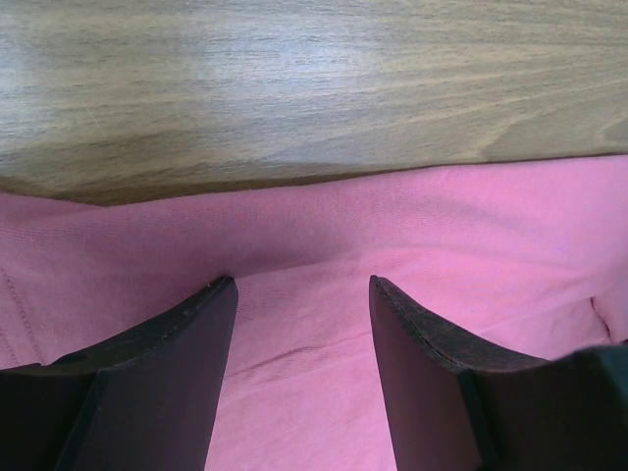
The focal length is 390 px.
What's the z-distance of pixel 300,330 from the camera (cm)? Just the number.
18.0
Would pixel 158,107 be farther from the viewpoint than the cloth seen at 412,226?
no
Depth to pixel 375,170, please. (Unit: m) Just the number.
0.165
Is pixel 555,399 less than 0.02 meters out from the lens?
no
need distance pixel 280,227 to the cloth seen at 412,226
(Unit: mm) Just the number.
68
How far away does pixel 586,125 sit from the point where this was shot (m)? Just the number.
0.223
